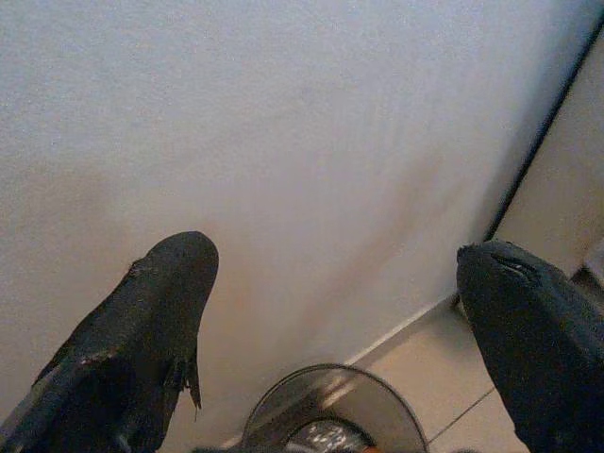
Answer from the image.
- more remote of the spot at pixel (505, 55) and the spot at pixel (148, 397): spot at pixel (505, 55)
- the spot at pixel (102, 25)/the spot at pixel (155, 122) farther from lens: spot at pixel (155, 122)
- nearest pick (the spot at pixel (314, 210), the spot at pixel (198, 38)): spot at pixel (198, 38)
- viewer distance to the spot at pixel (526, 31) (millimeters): 372
